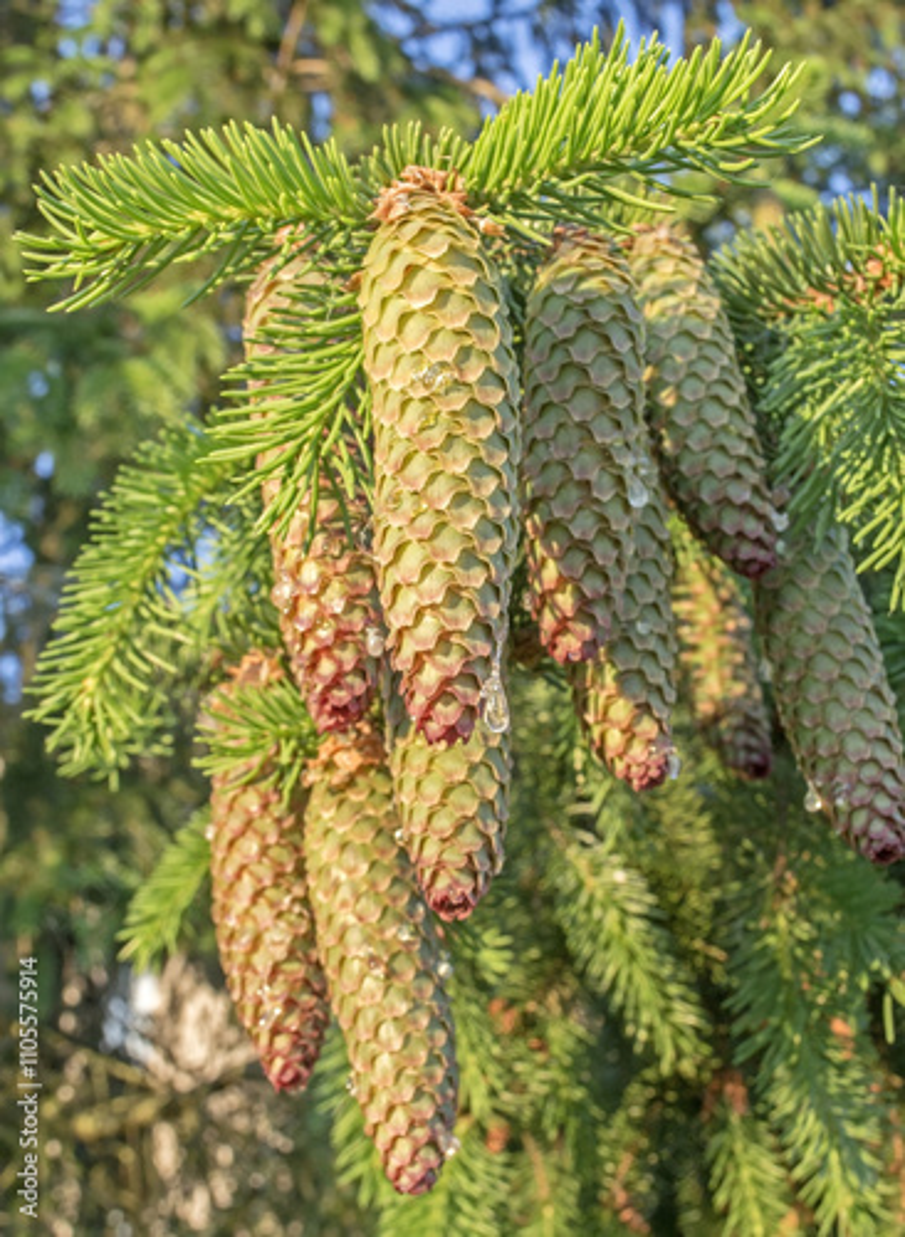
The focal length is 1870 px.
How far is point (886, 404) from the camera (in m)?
0.454
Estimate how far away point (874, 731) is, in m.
0.442
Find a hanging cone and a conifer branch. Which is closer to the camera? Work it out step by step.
Hanging cone: at (441, 446), depth ≈ 37.8 cm
Conifer branch: at (503, 169), depth ≈ 41.6 cm
Compare the depths: 37.8 < 41.6
Closer to the camera: hanging cone
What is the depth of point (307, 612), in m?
0.411
